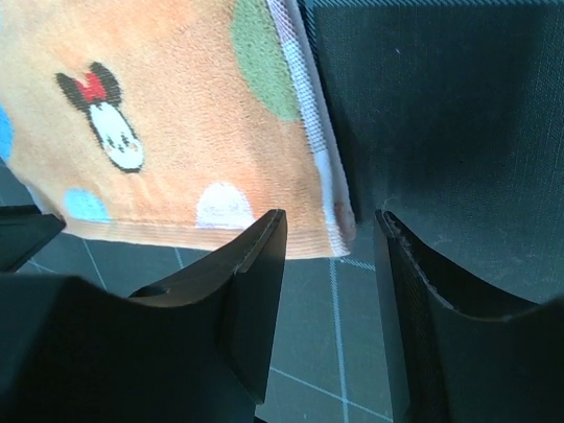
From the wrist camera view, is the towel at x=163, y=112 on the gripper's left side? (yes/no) Yes
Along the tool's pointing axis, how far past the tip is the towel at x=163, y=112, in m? 0.055 m
